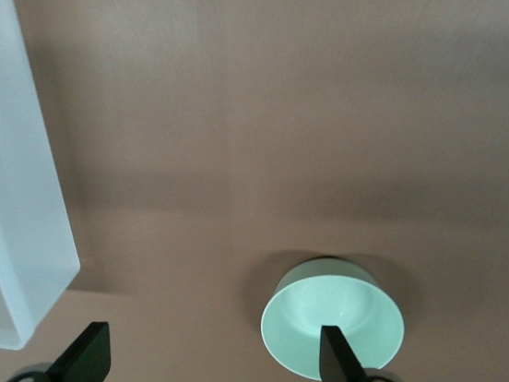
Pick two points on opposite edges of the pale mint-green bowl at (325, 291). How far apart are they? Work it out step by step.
True span ~ 11.7 cm
Edges: (261, 330), (395, 304)
Span in pixels = sqrt((395 - 261)**2 + (330 - 304)**2) = 136 px
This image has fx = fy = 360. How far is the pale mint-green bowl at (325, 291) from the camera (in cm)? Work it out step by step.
Depth = focal length * true span / span in pixels = 360 * 11.7 / 136 = 31.0 cm
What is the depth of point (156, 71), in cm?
28.3
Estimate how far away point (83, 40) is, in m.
0.282
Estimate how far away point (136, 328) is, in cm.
40.7
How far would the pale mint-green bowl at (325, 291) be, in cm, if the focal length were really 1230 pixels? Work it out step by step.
Depth = focal length * true span / span in pixels = 1230 * 11.7 / 136 = 105.8 cm
